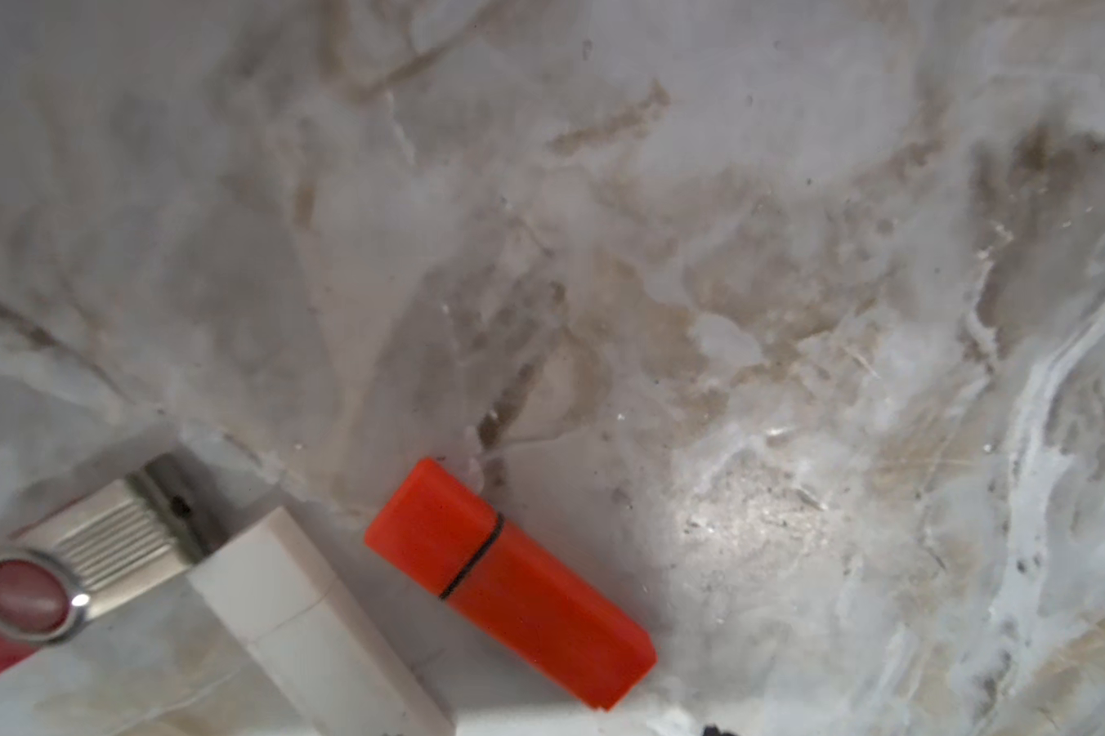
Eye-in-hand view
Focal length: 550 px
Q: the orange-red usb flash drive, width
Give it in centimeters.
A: 1.7 cm
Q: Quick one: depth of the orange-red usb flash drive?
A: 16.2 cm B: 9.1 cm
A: B
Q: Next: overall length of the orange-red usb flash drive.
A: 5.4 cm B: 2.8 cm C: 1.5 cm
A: A
